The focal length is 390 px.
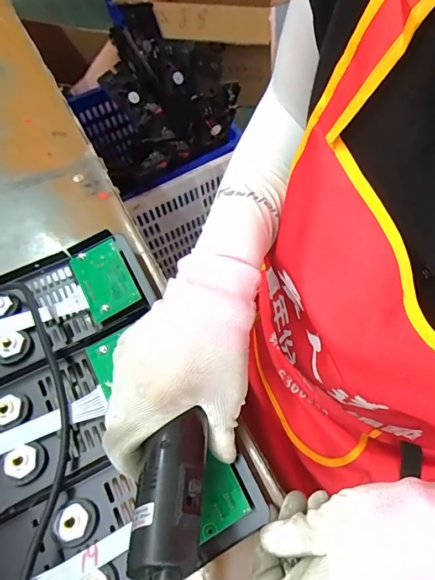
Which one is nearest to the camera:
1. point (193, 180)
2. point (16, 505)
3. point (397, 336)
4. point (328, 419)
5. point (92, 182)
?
point (397, 336)

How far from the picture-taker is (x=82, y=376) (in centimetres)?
35.5

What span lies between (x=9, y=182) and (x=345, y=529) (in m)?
0.489

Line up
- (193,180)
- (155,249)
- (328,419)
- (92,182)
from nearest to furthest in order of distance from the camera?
(328,419)
(92,182)
(193,180)
(155,249)

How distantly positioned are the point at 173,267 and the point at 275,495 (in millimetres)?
1040

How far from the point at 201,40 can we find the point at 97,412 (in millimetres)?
1493

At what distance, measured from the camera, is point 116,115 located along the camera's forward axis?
4.576 feet

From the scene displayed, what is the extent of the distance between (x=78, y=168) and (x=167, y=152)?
0.555 m

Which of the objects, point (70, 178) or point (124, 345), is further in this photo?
point (70, 178)

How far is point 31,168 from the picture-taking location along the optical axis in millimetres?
511

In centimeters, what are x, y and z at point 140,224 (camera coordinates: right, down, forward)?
(-18.3, -16.7, 110.3)

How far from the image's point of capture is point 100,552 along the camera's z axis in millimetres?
275

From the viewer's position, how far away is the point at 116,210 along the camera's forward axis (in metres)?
0.461

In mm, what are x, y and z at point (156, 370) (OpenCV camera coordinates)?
(-33, 50, 248)

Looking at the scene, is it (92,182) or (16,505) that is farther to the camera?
(92,182)

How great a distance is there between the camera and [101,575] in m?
0.269

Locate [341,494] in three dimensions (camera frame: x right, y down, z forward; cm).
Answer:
(7.9, 12.9, 22.8)

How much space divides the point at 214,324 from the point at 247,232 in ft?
0.260

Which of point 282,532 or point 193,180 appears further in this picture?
point 193,180

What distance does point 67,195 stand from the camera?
48.3 centimetres

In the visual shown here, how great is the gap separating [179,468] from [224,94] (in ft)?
3.090

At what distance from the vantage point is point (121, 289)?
372 millimetres

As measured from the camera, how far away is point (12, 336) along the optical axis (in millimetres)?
376
